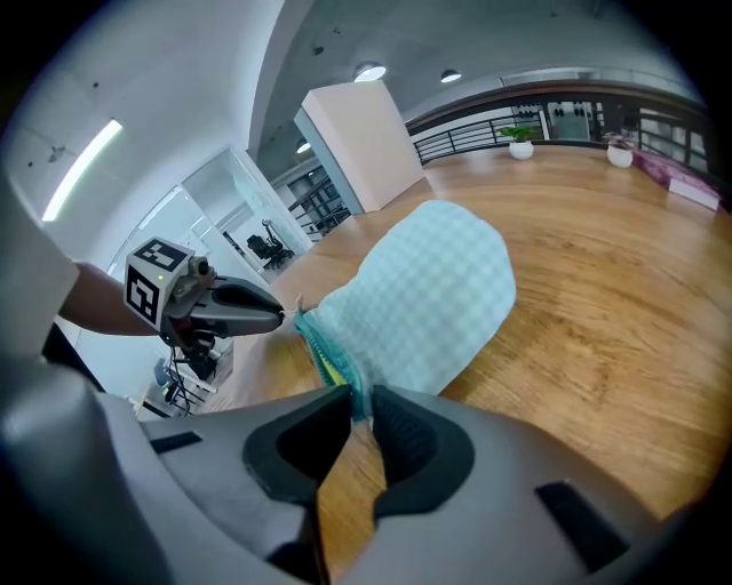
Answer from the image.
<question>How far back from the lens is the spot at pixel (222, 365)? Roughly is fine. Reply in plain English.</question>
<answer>I'd say 82 inches.</answer>
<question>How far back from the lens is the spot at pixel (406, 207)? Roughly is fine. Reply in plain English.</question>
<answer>I'd say 13 inches.</answer>
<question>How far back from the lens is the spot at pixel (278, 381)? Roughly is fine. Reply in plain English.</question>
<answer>I'd say 7 inches.</answer>
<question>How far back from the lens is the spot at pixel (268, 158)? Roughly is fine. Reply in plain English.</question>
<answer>I'd say 122 inches.</answer>
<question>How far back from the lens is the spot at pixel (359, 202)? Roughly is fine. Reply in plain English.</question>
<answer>I'd say 17 inches.</answer>
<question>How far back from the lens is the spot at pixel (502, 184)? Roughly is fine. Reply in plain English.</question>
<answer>I'd say 9 inches.</answer>
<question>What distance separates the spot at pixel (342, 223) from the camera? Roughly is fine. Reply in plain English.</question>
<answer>The camera is 19 inches from the spot at pixel (342, 223).</answer>
